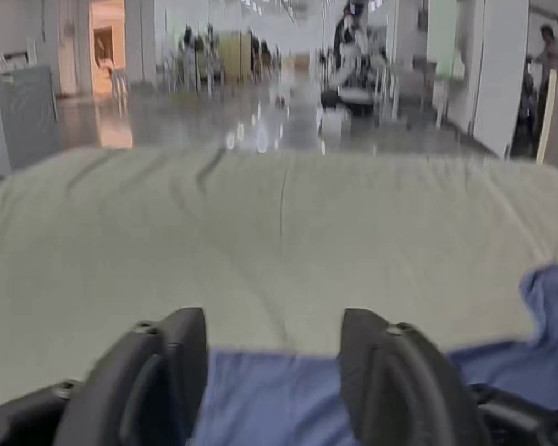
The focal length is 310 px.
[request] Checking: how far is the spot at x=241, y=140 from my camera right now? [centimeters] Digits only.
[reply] 297.1
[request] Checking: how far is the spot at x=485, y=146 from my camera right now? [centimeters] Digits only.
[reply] 288.8
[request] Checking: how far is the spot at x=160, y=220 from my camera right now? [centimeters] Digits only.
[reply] 60.1
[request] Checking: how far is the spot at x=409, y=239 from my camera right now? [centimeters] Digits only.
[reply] 56.8
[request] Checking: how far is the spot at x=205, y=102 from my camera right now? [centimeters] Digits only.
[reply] 466.8
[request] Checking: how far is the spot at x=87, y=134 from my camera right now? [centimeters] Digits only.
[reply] 326.2
